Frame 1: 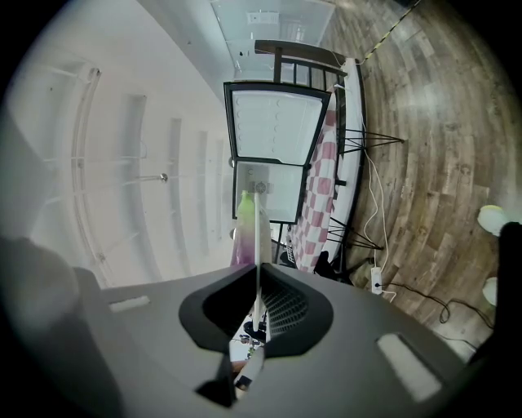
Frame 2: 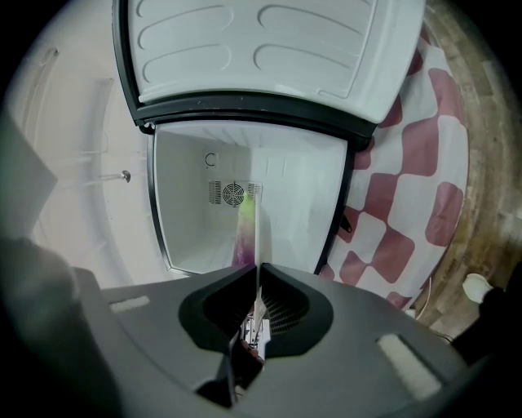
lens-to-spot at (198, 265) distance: 33.3 cm
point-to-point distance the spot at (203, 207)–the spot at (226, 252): 20.2 cm
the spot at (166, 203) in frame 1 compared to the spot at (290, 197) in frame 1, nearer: the spot at (290, 197) in frame 1
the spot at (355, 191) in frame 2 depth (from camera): 26.1 cm
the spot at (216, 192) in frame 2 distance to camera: 46.6 cm
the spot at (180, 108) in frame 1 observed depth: 233.2 cm
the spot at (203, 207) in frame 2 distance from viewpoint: 47.1 cm
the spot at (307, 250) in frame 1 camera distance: 69.7 cm
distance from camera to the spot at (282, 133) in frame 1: 58.5 cm
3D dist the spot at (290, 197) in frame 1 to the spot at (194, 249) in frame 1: 406.0 cm
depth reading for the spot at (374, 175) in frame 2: 20.1 cm
